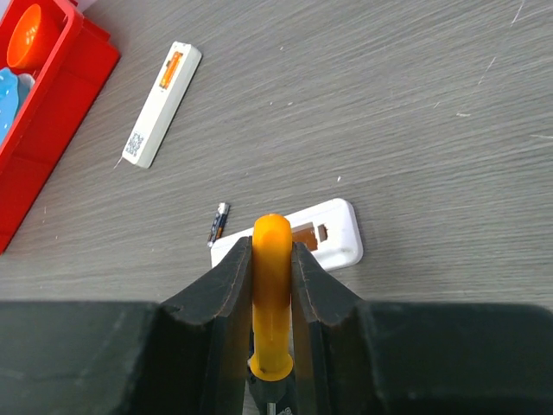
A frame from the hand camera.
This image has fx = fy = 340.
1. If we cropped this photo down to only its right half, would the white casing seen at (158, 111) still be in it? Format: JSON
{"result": "no"}
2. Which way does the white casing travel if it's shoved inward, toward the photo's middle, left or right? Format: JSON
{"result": "right"}
